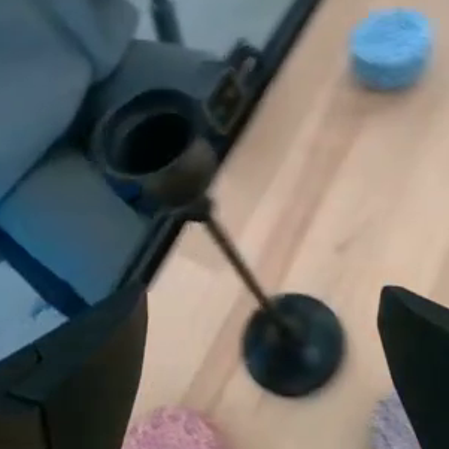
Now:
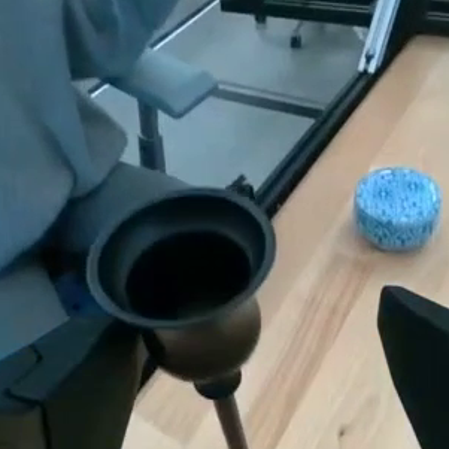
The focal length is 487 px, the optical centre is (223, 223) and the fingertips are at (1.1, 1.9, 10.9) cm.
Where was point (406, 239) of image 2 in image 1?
[398, 77]
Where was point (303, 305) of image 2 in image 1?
[306, 152]
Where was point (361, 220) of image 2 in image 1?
[357, 65]
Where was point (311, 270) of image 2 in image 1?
[312, 120]
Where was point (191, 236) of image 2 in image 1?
[161, 117]
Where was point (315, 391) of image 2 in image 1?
[318, 222]
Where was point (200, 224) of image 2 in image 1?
[164, 109]
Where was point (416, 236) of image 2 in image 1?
[408, 73]
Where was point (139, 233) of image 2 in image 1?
[125, 119]
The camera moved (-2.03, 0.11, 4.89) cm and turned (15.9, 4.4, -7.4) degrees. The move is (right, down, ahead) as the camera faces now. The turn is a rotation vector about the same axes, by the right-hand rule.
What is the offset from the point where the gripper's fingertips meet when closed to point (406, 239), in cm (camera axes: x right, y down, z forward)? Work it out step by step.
Match in image 1: (398, 77)
Lens distortion: small
Without the rotation = (398, 77) rotated by (-15.9, -4.4, 7.4) degrees = (359, 237)
Shift in x = 359 - 406 = -47 px
Pixels from centre = 359 - 223 = 136 px
Depth = (focal length * move right - pixels from centre * move ahead) / shift = (487 * (-2.03) - 136 * 4.89) / (-47) = (-988.61 - 665.04) / (-47) = -1653.65 / (-47) = 35.2 cm
Right of the camera = (x - centre x) * depth / focal length = (406 - 223) * 35.2 / 487 = 13.2 cm
Down from the camera = (y - centre y) * depth / focal length = (239 - 223) * 35.2 / 487 = 1.2 cm
Offset = (right, down, depth) - fingertips = (13.2, 1.2, 35.2) - (1.1, 1.9, 10.9) = (12.1, -0.7, 24.3) cm
Between the fingers? no
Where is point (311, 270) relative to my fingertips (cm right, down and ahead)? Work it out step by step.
Match in image 1: (312, 120)
Lens distortion: small
Without the rotation = (312, 120) rotated by (-15.9, -4.4, 7.4) degrees = (276, 266)
Shift in x = 276 - 311 = -35 px
Pixels from centre = 276 - 223 = 53 px
Depth = (focal length * move right - pixels from centre * move ahead) / shift = (487 * (-2.03) - 53 * 4.89) / (-35) = (-988.61 - 259.17) / (-35) = -1247.78 / (-35) = 35.7 cm
Right of the camera = (x - centre x) * depth / focal length = (311 - 223) * 35.7 / 487 = 6.5 cm
Down from the camera = (y - centre y) * depth / focal length = (270 - 223) * 35.7 / 487 = 3.4 cm
Offset = (right, down, depth) - fingertips = (6.5, 3.4, 35.7) - (1.1, 1.9, 10.9) = (5.4, 1.5, 24.8) cm
Between the fingers? no
